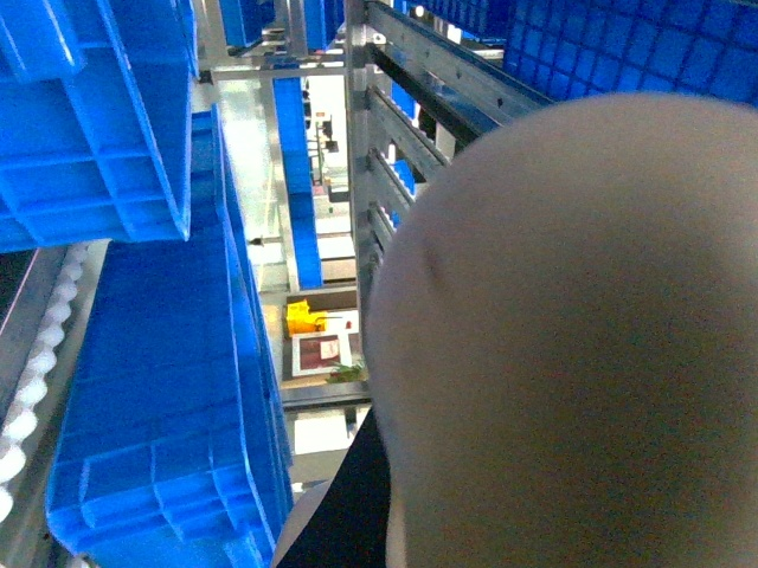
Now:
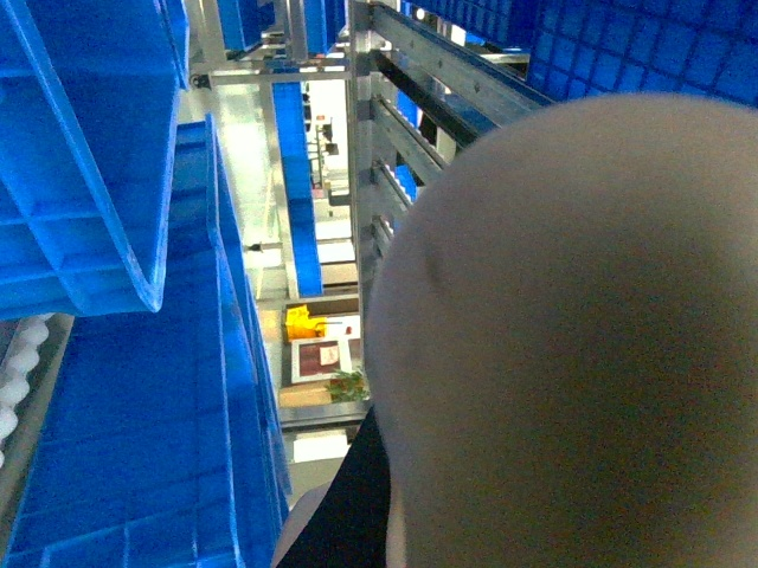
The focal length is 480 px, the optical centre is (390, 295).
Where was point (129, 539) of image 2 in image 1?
[155, 453]
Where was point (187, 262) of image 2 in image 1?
[199, 234]
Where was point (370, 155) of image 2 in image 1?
[365, 143]
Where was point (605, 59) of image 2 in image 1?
[567, 46]
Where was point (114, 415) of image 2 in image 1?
[138, 359]
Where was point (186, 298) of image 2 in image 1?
[198, 264]
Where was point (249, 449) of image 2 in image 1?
[253, 410]
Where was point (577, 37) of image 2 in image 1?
[544, 27]
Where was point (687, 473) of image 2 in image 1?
on the gripper
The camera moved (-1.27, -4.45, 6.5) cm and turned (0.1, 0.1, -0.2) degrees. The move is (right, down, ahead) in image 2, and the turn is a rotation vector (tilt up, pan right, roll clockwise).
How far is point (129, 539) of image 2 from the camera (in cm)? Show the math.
Same point in image 1: (155, 453)
Lens distortion: small
With the camera's turn undone = (155, 453) rotated by (-0.1, -0.1, 0.2) degrees = (153, 453)
Disparity in y = 453 - 539 = -86 px
Pixels from centre = 453 - 295 = 158 px
Depth = (focal length × move down - pixels from centre × move ahead) / disparity = (480 × (-4.45) - 158 × 6.5) / (-86) = (-2136 - 1027) / (-86) = -3163 / (-86) = 36.8 cm
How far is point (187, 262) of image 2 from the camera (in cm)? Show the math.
Same point in image 1: (199, 234)
Lens distortion: small
With the camera's turn undone = (199, 234) rotated by (-0.1, -0.1, 0.2) degrees = (198, 234)
Disparity in y = 234 - 262 = -28 px
Pixels from centre = 234 - 295 = -61 px
Depth = (focal length × move down - pixels from centre × move ahead) / disparity = (480 × (-4.45) - (-61) × 6.5) / (-28) = (-2136 - (-396.5)) / (-28) = -1739.5 / (-28) = 62.1 cm
